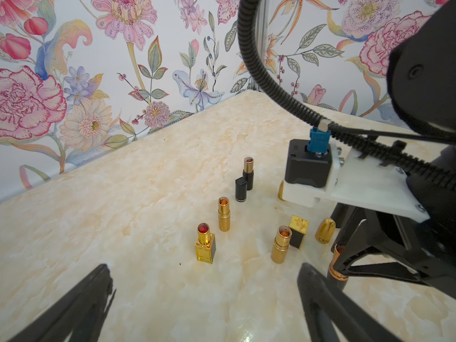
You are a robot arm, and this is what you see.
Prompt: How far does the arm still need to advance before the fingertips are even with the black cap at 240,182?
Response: Around 9.2 in to go.

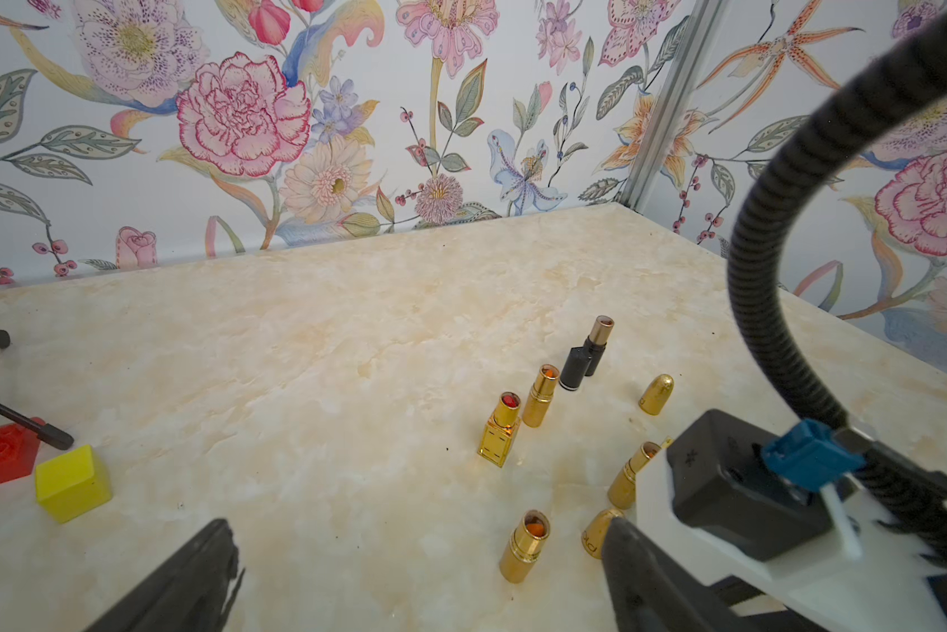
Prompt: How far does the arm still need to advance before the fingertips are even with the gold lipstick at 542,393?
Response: Around 8.0 in to go.

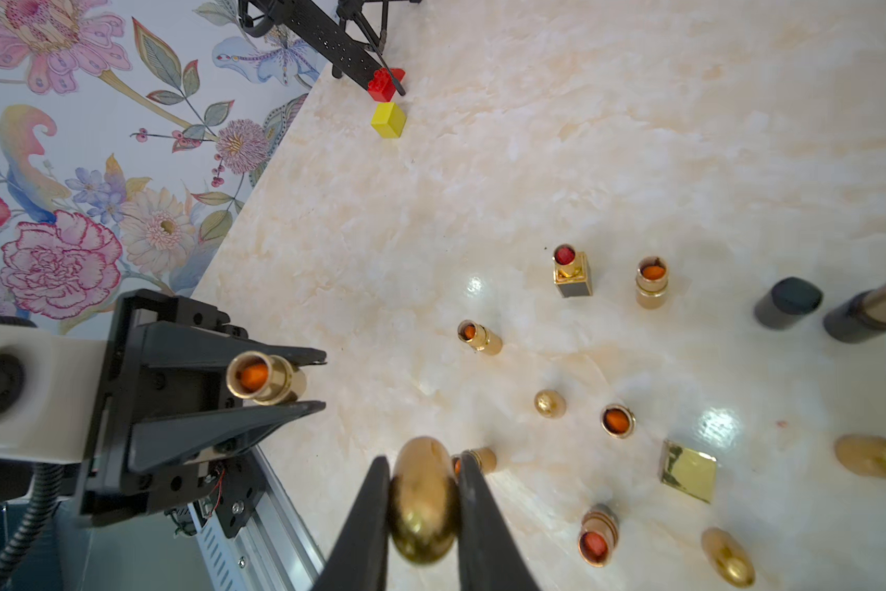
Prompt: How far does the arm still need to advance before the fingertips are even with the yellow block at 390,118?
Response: Around 16.3 in to go.

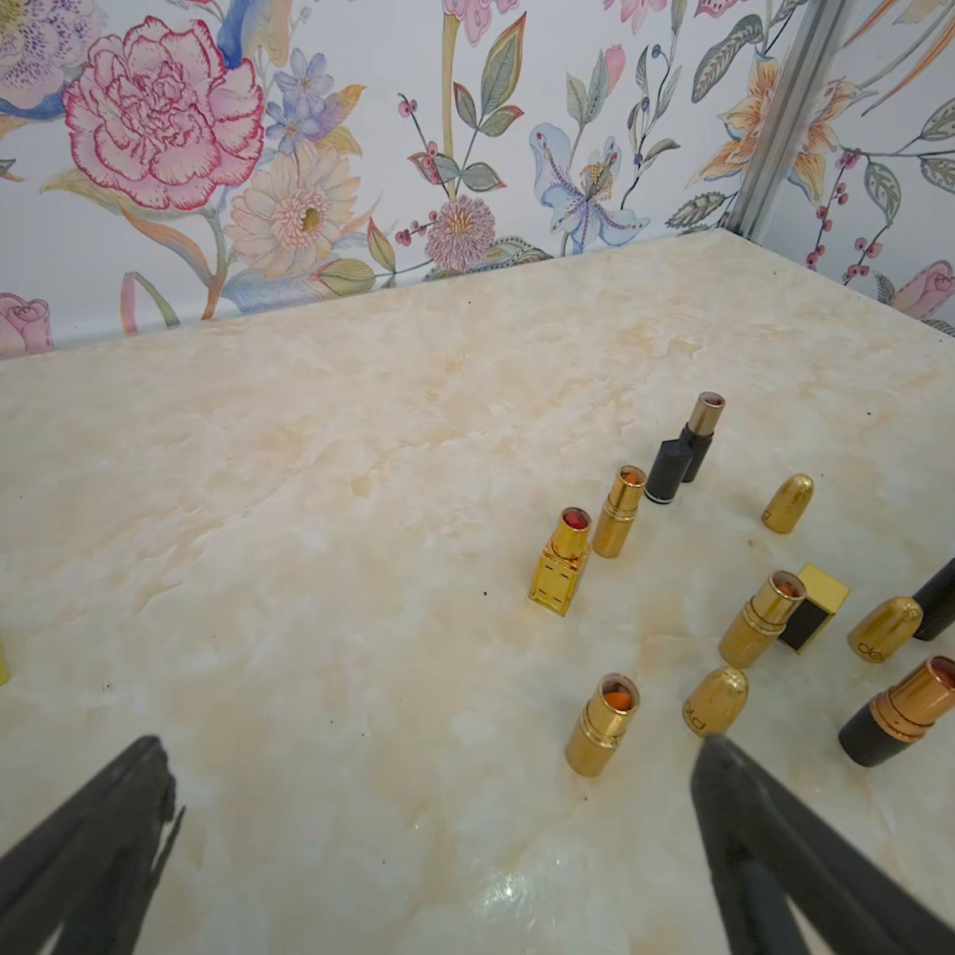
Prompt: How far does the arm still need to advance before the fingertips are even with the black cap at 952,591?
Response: Around 6.5 in to go.

